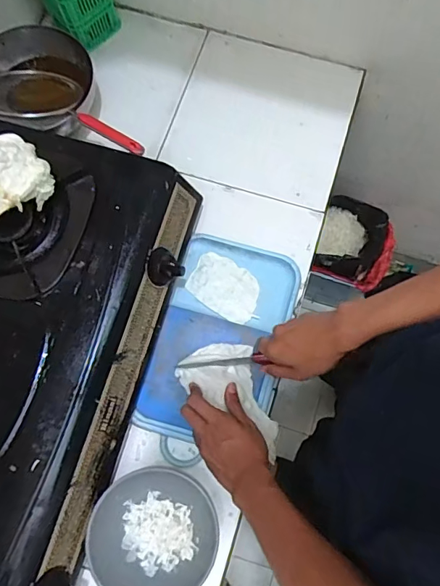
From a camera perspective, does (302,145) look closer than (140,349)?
No

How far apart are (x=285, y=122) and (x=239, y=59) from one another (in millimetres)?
188

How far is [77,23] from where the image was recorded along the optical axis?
2.620ft

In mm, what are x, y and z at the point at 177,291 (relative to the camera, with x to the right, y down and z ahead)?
(-63, -2, 722)

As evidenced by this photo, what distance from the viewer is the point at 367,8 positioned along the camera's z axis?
0.717 m

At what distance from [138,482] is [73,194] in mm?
399

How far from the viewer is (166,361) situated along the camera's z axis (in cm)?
67.9

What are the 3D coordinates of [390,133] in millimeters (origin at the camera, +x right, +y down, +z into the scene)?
(367, -343, 977)

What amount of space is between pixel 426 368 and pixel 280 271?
1.162ft

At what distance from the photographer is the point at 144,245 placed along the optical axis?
0.638 m

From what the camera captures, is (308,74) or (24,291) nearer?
(24,291)

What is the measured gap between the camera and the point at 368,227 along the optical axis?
1183 millimetres

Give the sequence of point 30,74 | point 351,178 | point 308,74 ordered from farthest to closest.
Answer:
point 351,178 > point 308,74 > point 30,74

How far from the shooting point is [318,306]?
1479 millimetres

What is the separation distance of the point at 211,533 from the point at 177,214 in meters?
0.448

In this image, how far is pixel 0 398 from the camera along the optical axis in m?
0.580

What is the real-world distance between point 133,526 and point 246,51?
80.9 centimetres

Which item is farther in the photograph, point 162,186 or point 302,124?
point 302,124

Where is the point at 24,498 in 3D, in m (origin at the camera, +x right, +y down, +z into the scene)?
(-0.224, 0.237, 0.552)

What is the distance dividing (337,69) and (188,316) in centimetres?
53.6

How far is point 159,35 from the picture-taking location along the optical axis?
872 millimetres

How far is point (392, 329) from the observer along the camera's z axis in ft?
1.592

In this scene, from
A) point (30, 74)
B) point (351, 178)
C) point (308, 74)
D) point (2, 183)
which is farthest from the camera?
point (351, 178)
